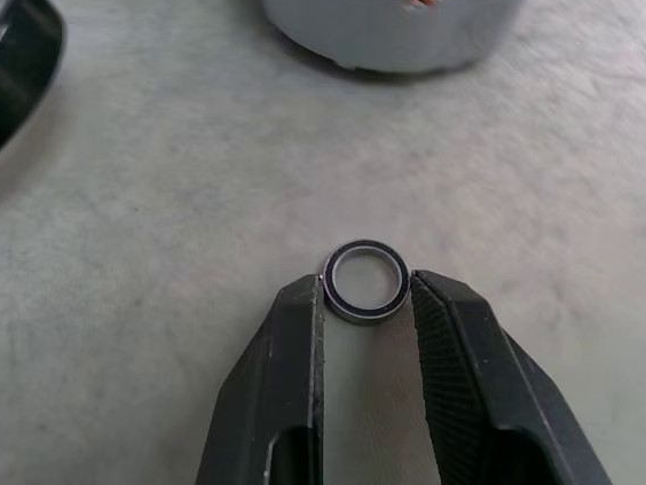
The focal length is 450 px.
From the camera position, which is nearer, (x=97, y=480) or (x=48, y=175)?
(x=97, y=480)

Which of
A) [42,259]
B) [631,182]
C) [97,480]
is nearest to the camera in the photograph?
[97,480]

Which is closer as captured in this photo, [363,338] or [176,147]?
[363,338]

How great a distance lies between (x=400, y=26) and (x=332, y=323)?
0.277 ft

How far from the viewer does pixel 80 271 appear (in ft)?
0.338

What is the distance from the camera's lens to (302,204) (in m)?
0.116

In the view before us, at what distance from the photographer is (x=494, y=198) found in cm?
12.0

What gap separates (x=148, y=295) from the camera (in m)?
0.100

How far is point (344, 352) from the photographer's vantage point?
0.095 m

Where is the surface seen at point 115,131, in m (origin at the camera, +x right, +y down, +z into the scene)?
(-0.059, -0.031, 0.126)

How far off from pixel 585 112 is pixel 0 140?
0.158 meters

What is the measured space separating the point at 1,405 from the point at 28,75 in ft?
0.224

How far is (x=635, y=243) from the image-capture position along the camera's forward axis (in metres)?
0.115

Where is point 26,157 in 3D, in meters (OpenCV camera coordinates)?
(-0.080, -0.023, 0.120)

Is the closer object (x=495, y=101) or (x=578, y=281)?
(x=578, y=281)

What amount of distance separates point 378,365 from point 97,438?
0.187ft

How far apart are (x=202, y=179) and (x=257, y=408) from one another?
7.3 cm

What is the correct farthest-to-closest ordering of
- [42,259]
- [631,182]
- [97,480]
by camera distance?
[631,182] > [42,259] > [97,480]

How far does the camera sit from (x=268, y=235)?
0.362 feet

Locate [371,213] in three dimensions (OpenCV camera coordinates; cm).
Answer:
(1.2, -0.7, 11.6)

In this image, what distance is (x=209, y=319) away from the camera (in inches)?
3.86

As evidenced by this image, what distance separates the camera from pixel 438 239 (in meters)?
0.112

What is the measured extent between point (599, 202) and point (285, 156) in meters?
0.086
